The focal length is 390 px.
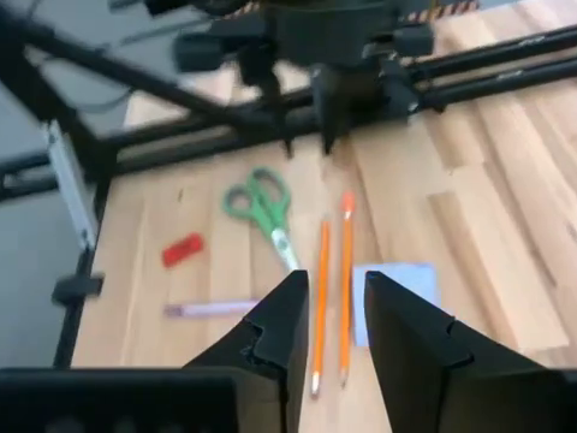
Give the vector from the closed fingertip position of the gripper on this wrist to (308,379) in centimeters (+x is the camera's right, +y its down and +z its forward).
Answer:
(0.3, 12.7, 24.0)

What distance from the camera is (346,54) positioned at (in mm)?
258

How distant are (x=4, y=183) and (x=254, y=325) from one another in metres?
0.671

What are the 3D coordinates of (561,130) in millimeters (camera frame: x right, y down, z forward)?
(315, -99, 433)

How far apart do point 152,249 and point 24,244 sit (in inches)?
54.74

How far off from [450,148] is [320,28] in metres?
0.275

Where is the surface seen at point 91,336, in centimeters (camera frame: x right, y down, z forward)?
(-21.1, 12.9, 42.5)

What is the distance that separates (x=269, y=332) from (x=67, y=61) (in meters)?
0.451

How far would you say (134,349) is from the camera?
0.405 metres

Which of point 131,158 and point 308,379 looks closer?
point 308,379

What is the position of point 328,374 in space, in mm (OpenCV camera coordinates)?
(37, 142, 347)

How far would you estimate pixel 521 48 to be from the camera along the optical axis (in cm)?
49.4

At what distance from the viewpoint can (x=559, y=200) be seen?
387mm

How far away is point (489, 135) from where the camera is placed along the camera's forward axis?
1.483 feet

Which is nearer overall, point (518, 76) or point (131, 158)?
point (518, 76)

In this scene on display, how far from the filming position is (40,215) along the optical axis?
5.352 ft

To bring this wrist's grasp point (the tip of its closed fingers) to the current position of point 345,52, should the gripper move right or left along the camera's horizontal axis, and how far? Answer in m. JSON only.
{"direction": "right", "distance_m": 0.023}

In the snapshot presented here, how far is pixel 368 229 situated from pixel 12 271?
61.24 inches

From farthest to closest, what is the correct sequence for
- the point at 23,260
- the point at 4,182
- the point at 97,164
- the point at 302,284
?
the point at 23,260 → the point at 4,182 → the point at 97,164 → the point at 302,284

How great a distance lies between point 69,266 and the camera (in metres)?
0.491

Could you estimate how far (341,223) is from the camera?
1.418 ft

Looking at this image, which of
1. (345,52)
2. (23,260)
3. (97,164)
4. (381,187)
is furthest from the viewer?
(23,260)

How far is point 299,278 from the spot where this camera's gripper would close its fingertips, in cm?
1.5

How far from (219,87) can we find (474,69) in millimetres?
375

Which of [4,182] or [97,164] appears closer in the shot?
[97,164]

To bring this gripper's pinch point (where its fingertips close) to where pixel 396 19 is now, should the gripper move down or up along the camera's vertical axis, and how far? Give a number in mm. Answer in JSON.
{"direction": "up", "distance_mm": 154}

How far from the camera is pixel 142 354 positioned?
0.399 meters
